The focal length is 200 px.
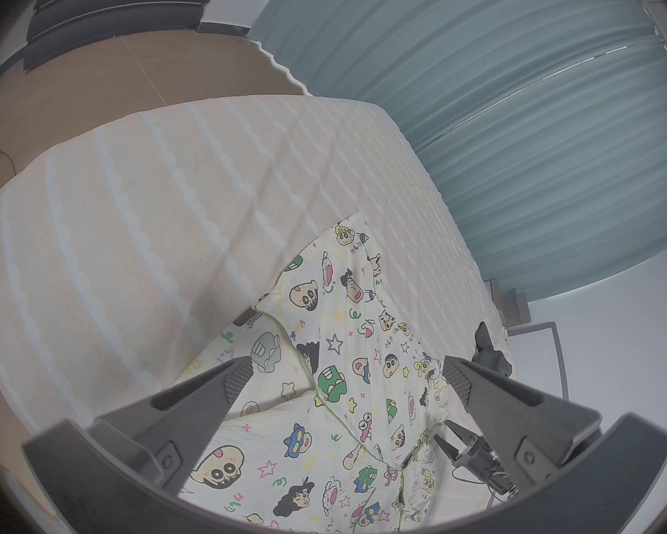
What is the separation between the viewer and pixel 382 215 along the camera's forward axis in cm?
50.1

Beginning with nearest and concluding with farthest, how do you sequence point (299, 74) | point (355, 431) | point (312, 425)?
point (312, 425) → point (355, 431) → point (299, 74)

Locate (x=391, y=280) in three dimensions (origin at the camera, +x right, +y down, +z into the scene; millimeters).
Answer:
(128, 30, 436)

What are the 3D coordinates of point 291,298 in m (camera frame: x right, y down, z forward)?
(-0.052, 0.040, 0.250)

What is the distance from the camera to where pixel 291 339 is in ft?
0.745

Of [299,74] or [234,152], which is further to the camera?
[299,74]

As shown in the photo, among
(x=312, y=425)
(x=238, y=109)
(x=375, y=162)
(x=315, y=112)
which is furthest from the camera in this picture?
(x=375, y=162)

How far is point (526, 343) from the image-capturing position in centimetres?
114.5

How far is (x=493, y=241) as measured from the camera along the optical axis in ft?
4.197

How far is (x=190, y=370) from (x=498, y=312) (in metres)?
1.816

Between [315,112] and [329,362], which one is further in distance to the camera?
[315,112]

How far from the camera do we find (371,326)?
13.76 inches

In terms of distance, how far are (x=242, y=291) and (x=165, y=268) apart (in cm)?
9.0

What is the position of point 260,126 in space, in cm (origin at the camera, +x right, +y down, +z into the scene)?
(-14.2, -26.2, 32.3)

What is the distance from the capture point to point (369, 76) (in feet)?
3.170

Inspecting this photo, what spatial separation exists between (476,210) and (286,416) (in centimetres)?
157.2

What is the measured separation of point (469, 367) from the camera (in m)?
0.068

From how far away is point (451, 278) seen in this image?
724mm

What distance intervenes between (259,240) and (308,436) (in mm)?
258

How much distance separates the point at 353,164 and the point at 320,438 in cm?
55.7

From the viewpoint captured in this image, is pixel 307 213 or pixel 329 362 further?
pixel 307 213

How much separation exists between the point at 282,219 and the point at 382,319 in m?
0.256

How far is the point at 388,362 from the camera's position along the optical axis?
0.350m
